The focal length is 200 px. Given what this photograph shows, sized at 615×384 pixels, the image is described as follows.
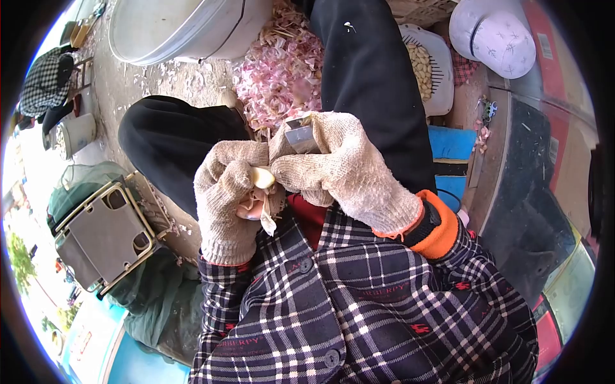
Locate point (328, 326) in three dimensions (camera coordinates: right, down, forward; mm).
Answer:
(18, 94, 117)

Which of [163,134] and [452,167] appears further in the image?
[452,167]

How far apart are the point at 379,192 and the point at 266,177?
0.084 m

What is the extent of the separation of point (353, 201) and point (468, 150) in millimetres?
483

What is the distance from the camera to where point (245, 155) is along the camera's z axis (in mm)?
144

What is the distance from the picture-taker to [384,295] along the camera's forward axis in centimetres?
14.4

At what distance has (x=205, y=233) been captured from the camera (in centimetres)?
17.3

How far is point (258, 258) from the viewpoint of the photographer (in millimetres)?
232

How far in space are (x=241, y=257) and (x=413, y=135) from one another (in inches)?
10.10

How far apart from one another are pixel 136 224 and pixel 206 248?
113.7 cm

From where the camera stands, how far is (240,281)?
0.733 feet

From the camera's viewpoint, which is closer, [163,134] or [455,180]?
[163,134]

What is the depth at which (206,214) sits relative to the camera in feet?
0.531

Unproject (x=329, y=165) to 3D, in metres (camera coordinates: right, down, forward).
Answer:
(0.017, -0.019, 0.126)

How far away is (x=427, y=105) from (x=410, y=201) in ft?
1.757

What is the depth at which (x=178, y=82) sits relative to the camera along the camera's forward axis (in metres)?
0.547

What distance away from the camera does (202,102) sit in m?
0.574

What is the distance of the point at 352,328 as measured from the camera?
0.372ft

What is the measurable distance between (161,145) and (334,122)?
239 millimetres

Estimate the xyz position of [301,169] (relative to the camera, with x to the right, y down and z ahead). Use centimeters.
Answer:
(-0.1, -1.9, 14.3)
